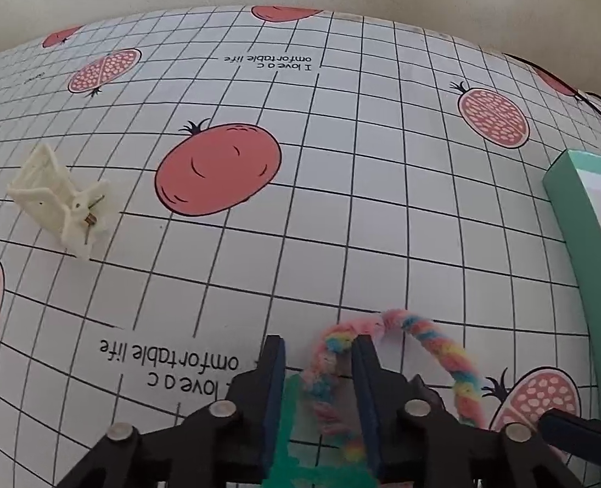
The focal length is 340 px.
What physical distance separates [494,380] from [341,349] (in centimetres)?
7.1

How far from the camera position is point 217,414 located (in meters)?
0.073

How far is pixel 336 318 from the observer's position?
132 millimetres

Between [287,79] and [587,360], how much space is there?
246 mm

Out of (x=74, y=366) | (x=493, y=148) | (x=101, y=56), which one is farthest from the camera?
(x=101, y=56)

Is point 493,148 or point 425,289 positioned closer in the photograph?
point 425,289

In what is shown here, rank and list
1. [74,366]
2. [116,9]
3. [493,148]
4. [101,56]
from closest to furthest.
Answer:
[74,366] < [493,148] < [101,56] < [116,9]

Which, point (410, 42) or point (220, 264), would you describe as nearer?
point (220, 264)

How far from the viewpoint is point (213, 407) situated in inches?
2.97

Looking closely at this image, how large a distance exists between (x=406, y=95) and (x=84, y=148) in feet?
0.695

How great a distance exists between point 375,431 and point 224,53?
0.254 m

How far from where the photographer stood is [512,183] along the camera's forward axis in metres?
0.171

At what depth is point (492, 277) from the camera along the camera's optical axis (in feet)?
0.467

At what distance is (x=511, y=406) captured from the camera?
114 millimetres

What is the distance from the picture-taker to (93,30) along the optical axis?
0.264 m

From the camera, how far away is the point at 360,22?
0.250m

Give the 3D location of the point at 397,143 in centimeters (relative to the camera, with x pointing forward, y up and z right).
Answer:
(17.9, 5.7, 5.4)

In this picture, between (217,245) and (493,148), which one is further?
(493,148)

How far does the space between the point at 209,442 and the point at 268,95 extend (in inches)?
7.47

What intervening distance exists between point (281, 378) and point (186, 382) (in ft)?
0.150

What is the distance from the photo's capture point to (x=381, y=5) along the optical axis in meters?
0.290

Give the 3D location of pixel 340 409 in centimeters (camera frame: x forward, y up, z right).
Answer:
(11.5, -6.2, 1.4)

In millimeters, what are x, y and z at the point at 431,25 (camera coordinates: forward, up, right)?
(294, 243, 140)
